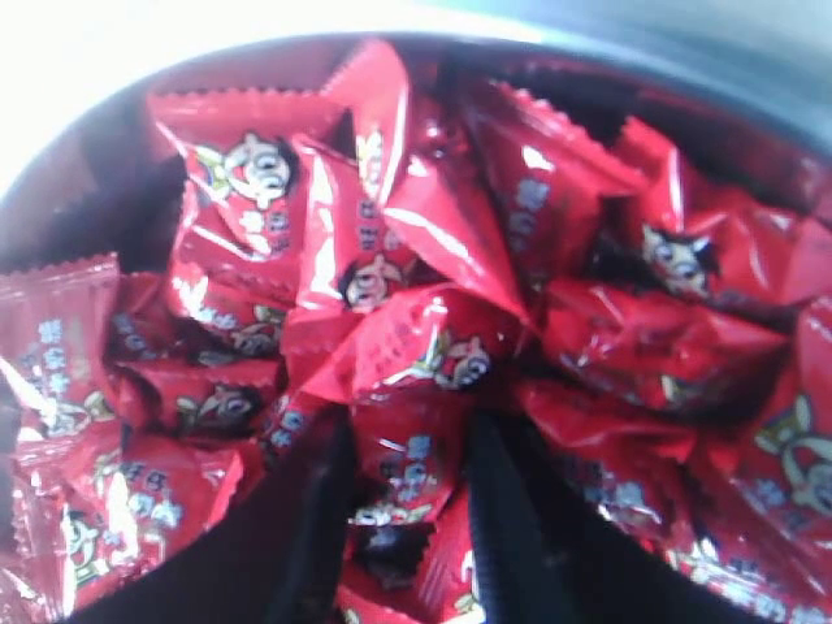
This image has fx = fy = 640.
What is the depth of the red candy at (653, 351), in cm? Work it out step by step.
True size ≈ 1.7 cm
Edges: (636, 404), (672, 298)
Size in pixels = sqrt((672 - 636)^2 + (404 - 298)^2) = 112 px
Distance from the camera = focal length * true size / size in pixels = 640 * 1.7 / 112 = 9.7 cm
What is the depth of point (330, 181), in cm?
10.3
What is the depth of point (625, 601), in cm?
6.3
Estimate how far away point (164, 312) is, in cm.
13.5
